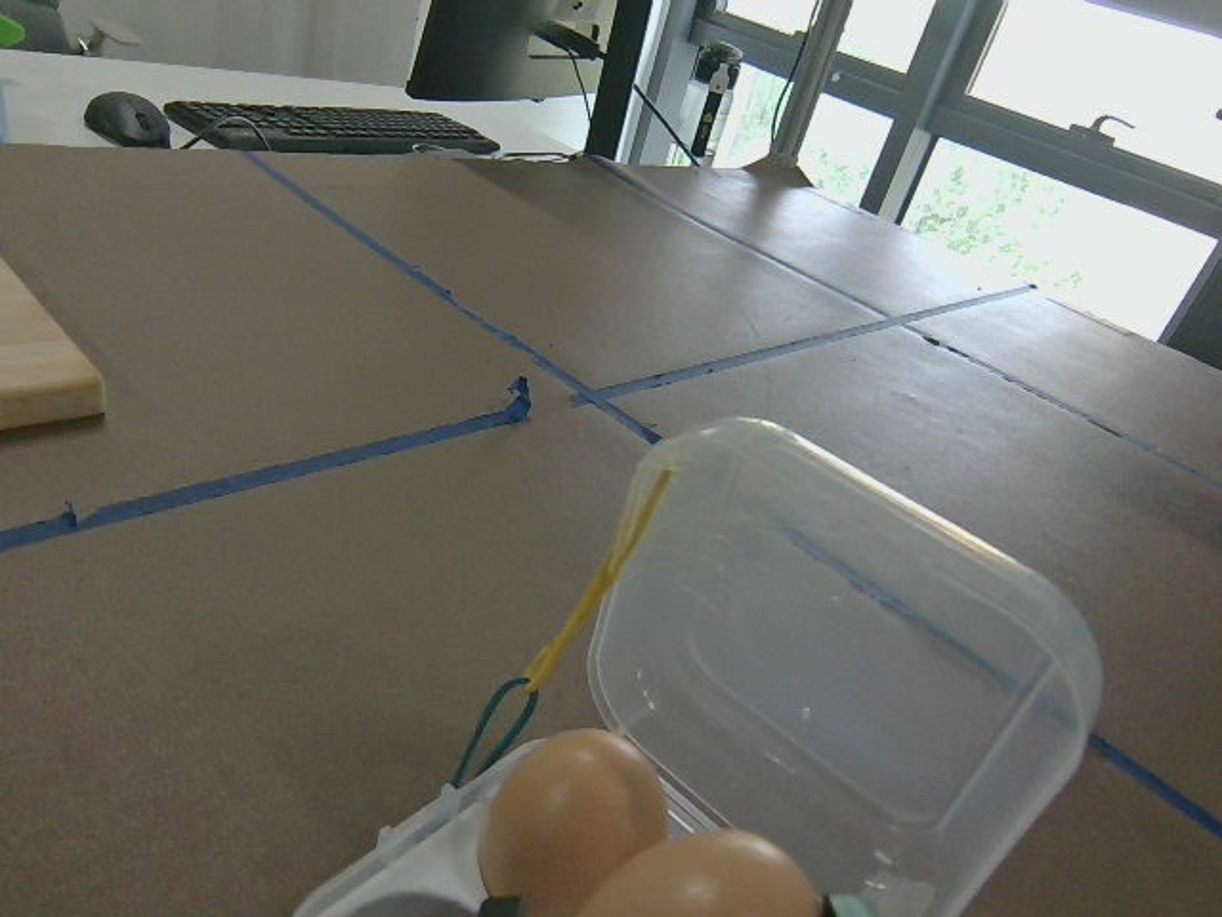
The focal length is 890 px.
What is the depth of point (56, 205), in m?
0.529
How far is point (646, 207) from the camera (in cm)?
91.5
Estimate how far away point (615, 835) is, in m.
0.188
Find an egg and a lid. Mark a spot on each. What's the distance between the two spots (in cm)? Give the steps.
Egg: pixel (579, 807), depth: about 19.1 cm
Lid: pixel (863, 688), depth: about 20.8 cm
Gap across the image: about 6.9 cm
Depth gap = 20.8 - 19.1 = 1.7 cm
Distance = sqrt(gap across the image^2 + depth gap^2) = sqrt(6.9^2 + 1.7^2) = 7.1 cm
